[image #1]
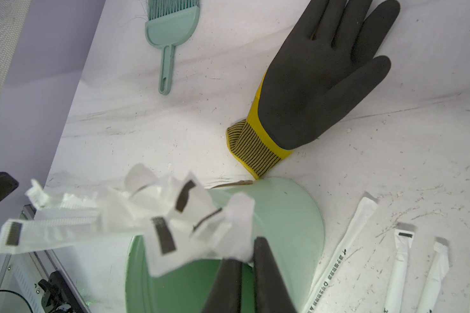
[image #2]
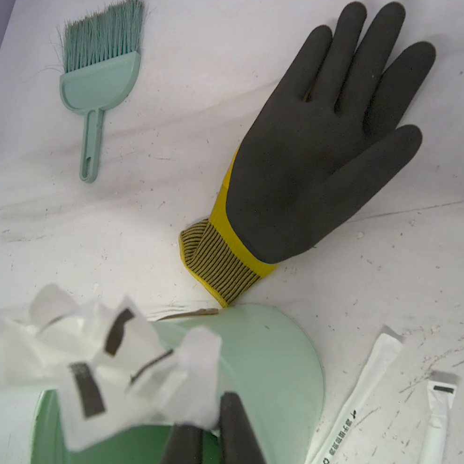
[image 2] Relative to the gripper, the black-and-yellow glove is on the right.
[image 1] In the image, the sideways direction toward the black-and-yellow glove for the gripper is right.
